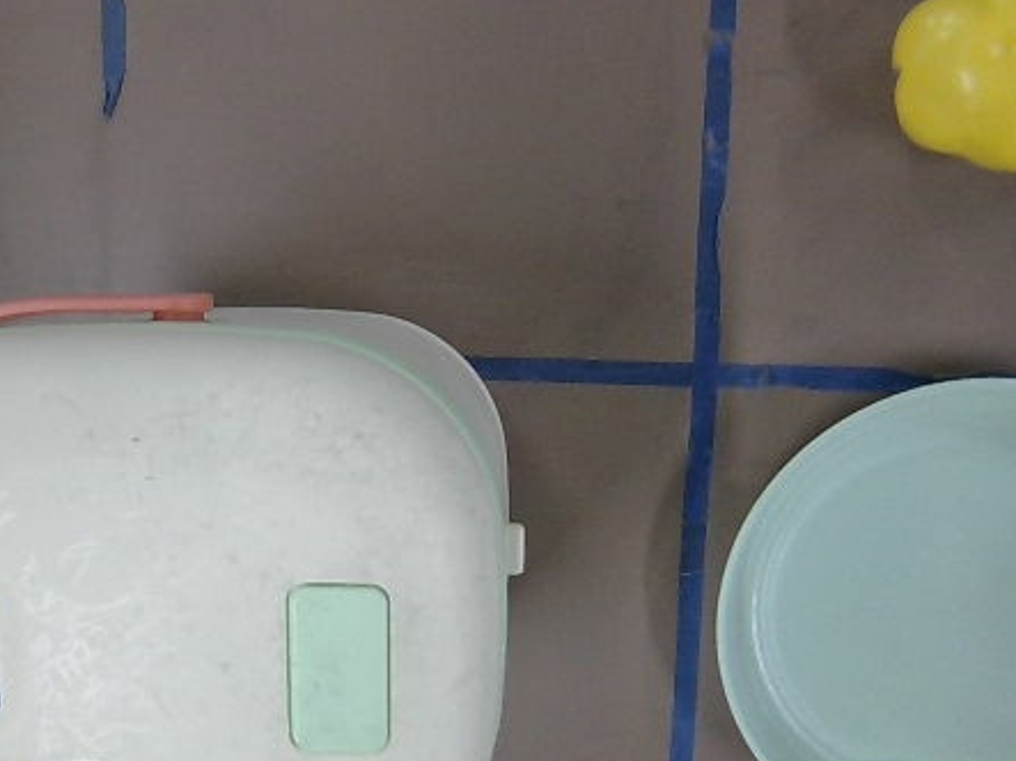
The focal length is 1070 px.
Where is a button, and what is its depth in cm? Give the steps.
Pixel: (335, 622)
Endpoints: (338, 585), (338, 752)
Size in pixels = 752 - 585 = 167 px
Real size: about 4.5 cm
Distance = focal length * real size / size in pixels = 1070 * 4.5 / 167 = 28.8 cm
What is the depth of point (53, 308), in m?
0.32
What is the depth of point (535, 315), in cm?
43.5
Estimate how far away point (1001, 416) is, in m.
0.41
